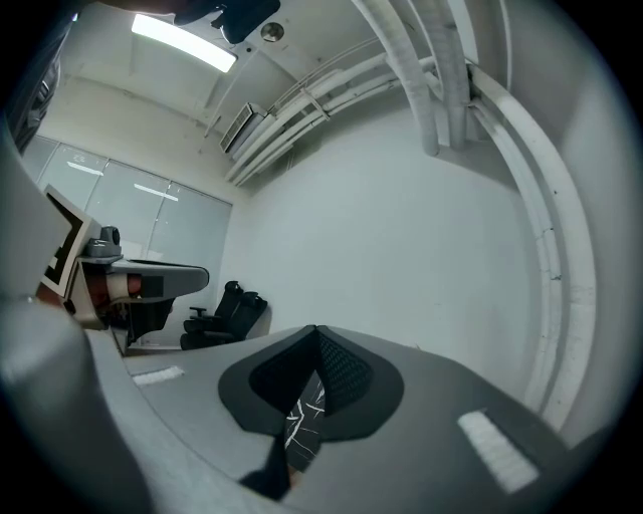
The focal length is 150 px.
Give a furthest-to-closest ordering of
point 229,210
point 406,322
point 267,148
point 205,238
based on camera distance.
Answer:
point 229,210 > point 205,238 > point 267,148 > point 406,322

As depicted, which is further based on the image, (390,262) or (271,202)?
(271,202)

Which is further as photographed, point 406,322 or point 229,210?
point 229,210

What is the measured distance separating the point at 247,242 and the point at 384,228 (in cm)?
181.9

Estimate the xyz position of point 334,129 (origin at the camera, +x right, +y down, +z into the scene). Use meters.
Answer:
(0.144, -1.412, 1.424)

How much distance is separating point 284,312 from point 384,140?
169.4cm

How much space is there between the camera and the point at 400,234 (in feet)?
2.742

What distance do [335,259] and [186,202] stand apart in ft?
6.968

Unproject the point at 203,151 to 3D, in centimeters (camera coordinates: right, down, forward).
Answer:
(-180.5, -158.7, 171.4)

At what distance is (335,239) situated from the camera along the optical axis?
44.01 inches

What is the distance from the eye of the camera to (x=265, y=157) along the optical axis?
1672 millimetres

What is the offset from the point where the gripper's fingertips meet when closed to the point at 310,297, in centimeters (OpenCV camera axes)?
(-7.2, 28.0, 103.7)

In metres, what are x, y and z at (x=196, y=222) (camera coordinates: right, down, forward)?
(-1.705, -0.439, 1.717)

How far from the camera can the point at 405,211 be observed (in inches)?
32.97

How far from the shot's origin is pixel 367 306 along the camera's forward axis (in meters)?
0.873

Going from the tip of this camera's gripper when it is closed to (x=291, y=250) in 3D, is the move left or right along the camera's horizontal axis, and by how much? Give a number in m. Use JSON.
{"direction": "left", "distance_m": 0.265}

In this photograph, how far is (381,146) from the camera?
3.341ft

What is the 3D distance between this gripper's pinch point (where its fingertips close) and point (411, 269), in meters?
0.827

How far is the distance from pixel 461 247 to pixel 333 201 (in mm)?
949

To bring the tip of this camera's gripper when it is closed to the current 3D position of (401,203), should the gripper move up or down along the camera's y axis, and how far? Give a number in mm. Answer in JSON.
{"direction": "up", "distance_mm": 373}

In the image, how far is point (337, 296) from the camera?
1.012m

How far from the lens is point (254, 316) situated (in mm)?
1327

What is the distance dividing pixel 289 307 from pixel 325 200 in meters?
0.977

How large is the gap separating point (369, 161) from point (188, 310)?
2.633 m

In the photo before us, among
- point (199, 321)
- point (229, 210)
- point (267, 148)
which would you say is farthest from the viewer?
point (229, 210)

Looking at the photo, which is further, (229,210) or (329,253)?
(229,210)

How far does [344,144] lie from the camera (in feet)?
4.182
